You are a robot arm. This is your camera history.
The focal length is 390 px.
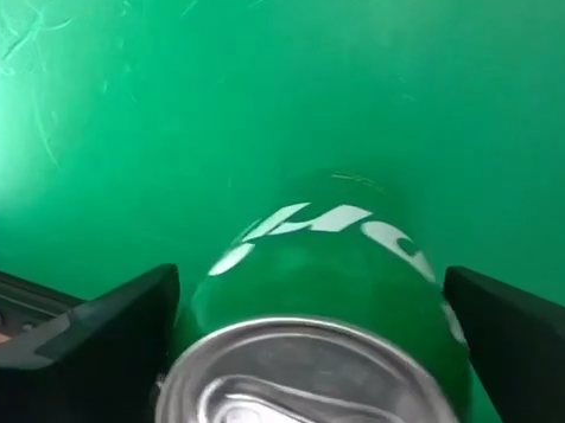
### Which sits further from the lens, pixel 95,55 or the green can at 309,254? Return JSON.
{"result": "pixel 95,55"}

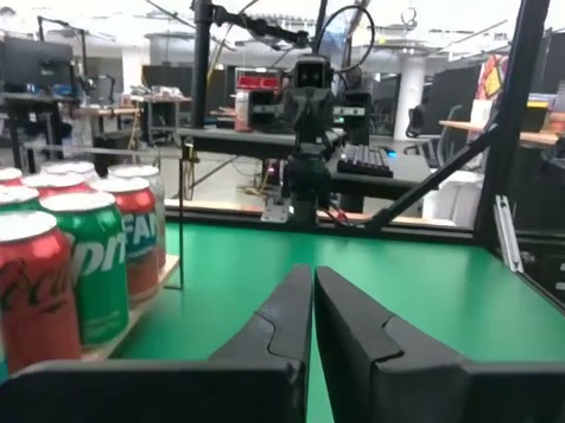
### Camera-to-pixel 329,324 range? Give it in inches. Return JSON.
{"result_in": 3.3}

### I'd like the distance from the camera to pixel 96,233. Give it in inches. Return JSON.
{"result_in": 11.1}

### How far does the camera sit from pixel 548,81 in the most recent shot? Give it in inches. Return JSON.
{"result_in": 122.3}

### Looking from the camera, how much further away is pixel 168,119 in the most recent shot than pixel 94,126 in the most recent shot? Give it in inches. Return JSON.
{"result_in": 42.0}

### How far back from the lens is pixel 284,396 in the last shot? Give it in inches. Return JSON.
{"result_in": 1.4}

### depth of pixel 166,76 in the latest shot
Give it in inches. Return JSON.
{"result_in": 205.9}

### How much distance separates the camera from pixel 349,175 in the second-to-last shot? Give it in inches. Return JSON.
{"result_in": 6.7}

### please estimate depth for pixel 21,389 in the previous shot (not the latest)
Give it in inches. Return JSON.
{"result_in": 1.9}

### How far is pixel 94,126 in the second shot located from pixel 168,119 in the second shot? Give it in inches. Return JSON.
{"result_in": 48.8}

